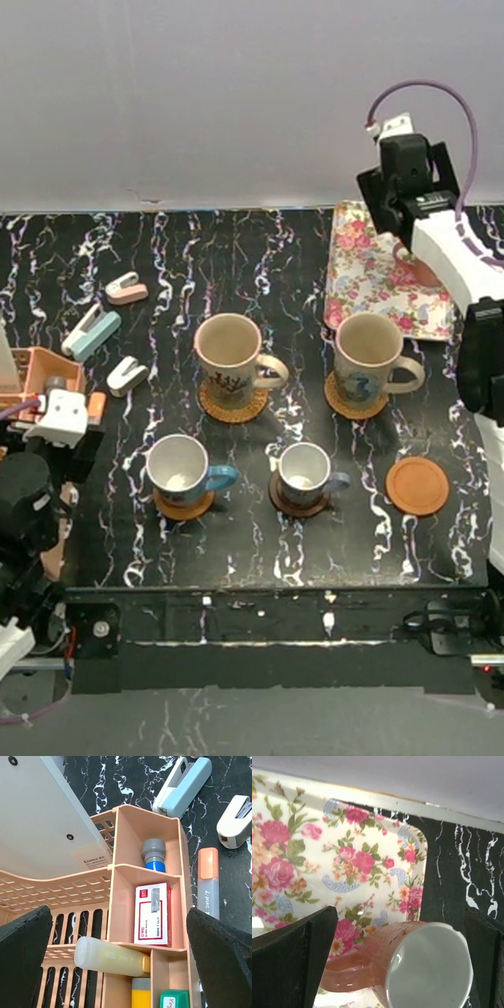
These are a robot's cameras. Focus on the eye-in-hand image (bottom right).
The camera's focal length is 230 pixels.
Question: Q: lateral offset of the reddish white-lined mug at x=424, y=971 from the end effector's fingertips.
Options: left 22 millimetres | right 22 millimetres
Answer: right 22 millimetres

